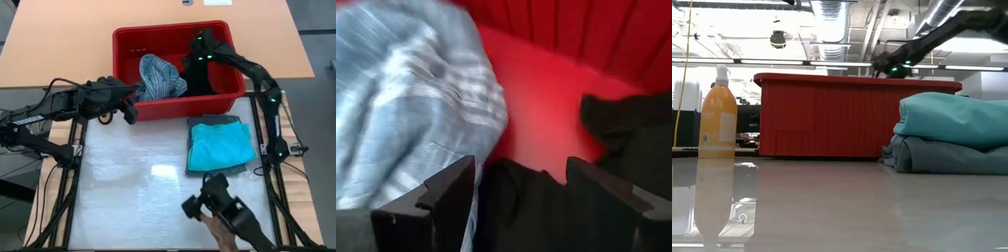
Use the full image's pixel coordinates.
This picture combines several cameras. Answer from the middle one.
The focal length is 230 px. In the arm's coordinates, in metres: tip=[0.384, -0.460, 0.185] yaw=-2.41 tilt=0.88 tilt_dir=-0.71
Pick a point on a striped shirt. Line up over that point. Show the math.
Striped shirt: at (378, 105)
Where the gripper would land: (528, 202)
Error right in the image ≈ -0.113 m
Error up in the image ≈ 0.068 m
Image right, in the arm's axes = (cos(yaw), sin(yaw)) = (cos(-2.41), sin(-2.41)) = (-0.744, -0.668)
Image up, in the arm's axes = (-sin(yaw), cos(yaw)) = (0.668, -0.744)
Move = error right * image right + error up * image up = -0.113 * (-0.744, -0.668) + 0.068 * (0.668, -0.744) = (0.129, 0.025) m
New position = tip + move = (0.384, -0.460) + (0.129, 0.025) = (0.513, -0.435) m
Length of the move = sqrt(0.129^2 + 0.025^2) = 0.131 m
Lined up already (within 0.02 m)? 0.131 >= 0.02, so no
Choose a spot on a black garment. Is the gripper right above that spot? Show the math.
Black garment: at (651, 151)
Where the gripper would land: (528, 202)
Error right in the image ≈ 0.105 m
Error up in the image ≈ 0.036 m
Image right, in the arm's axes = (cos(yaw), sin(yaw)) = (cos(-2.41), sin(-2.41)) = (-0.744, -0.668)
Image up, in the arm's axes = (-sin(yaw), cos(yaw)) = (0.668, -0.744)
Move = error right * image right + error up * image up = 0.105 * (-0.744, -0.668) + 0.036 * (0.668, -0.744) = (-0.054, -0.097) m
New position = tip + move = (0.384, -0.460) + (-0.054, -0.097) = (0.330, -0.557) m
Length of the move = sqrt((-0.054)^2 + (-0.097)^2) = 0.111 m
Lined up (within 0.02 m)? 0.111 >= 0.02, so no
